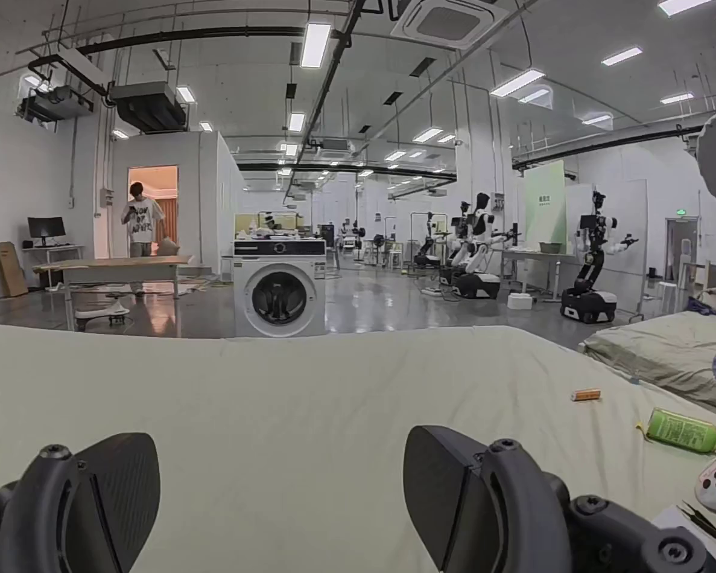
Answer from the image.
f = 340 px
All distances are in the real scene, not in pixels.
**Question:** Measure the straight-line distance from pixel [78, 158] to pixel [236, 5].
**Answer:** 4.2m

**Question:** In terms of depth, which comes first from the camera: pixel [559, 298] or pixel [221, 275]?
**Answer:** pixel [559, 298]

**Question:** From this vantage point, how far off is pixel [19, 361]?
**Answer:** 0.6m

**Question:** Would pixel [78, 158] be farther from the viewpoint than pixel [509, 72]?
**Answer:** no

